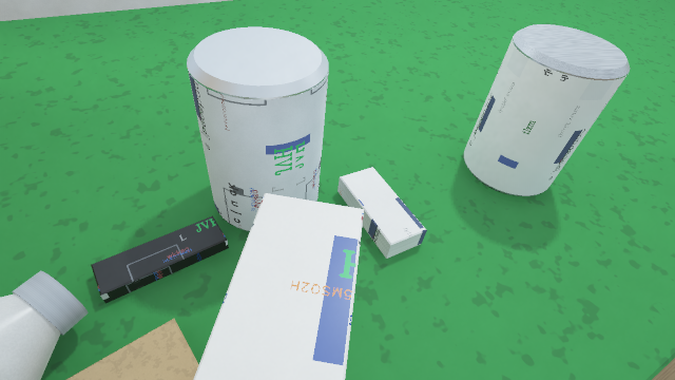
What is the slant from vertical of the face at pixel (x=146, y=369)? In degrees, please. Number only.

90

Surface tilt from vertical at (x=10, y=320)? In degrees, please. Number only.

53

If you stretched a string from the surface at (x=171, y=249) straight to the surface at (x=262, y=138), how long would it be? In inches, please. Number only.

4

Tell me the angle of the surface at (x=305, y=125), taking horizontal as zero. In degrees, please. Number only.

90

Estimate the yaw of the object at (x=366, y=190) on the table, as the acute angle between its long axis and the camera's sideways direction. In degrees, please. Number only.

62

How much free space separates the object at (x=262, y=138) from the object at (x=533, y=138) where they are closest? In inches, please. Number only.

5

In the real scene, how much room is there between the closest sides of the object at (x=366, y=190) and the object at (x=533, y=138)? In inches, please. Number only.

3

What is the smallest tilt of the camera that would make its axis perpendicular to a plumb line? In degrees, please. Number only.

45

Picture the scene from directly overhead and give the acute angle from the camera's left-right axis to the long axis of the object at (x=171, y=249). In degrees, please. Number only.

35

